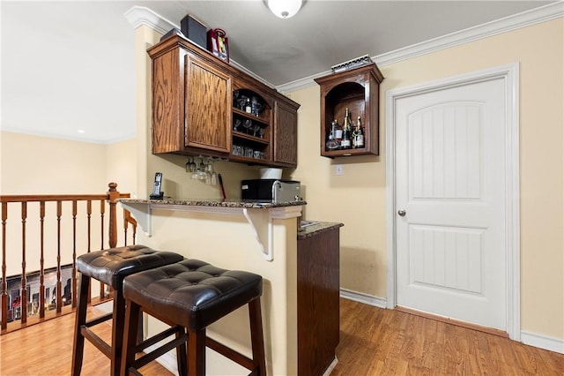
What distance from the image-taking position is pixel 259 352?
114 cm

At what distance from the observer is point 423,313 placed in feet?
7.39

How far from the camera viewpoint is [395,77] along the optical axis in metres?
2.39

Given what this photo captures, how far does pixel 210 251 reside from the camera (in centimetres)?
146

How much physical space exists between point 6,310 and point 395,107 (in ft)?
12.0

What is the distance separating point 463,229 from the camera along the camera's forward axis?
2129 millimetres

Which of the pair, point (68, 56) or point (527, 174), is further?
point (68, 56)

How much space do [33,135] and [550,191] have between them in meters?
7.66

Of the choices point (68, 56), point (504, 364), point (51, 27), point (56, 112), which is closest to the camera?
point (504, 364)

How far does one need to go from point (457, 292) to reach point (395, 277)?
1.59 ft

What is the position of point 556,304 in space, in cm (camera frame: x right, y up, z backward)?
(187, -79, -177)

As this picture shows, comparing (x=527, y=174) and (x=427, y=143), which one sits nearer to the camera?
(x=527, y=174)

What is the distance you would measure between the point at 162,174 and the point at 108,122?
3654mm

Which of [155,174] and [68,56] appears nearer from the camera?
[155,174]

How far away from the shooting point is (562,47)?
178 centimetres

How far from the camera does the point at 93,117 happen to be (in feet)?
14.3

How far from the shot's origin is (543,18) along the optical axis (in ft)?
5.98

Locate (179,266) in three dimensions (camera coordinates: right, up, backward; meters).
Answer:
(-0.50, -0.39, -1.27)

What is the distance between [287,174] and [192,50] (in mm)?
1667

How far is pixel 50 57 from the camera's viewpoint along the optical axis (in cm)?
242

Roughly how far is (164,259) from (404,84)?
239 centimetres

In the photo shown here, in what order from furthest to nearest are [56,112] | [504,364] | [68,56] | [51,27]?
[56,112] > [68,56] > [51,27] > [504,364]

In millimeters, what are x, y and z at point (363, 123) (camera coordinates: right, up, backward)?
(790, 628, -2512)
